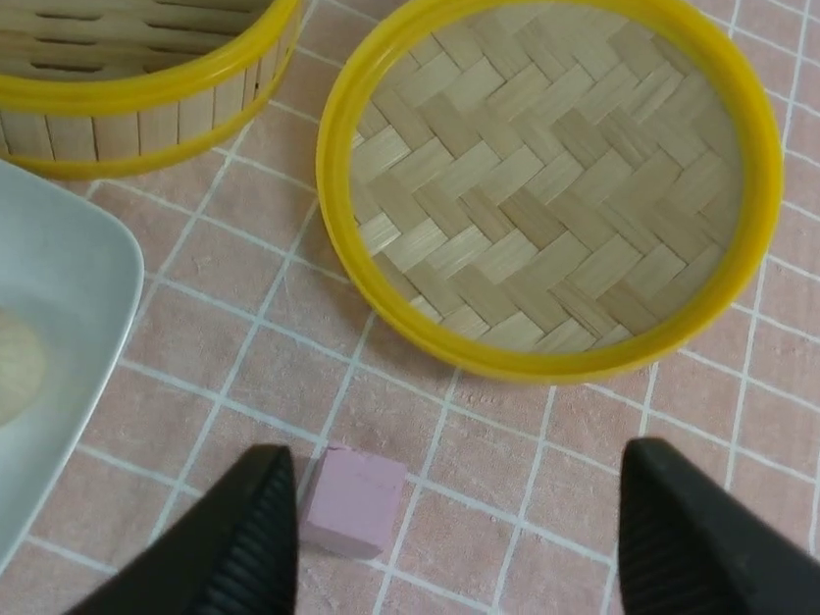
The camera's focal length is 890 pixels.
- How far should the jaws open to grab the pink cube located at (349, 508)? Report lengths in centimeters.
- I'd estimate 3.7cm.
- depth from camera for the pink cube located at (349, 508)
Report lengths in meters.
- I'd say 0.354m.
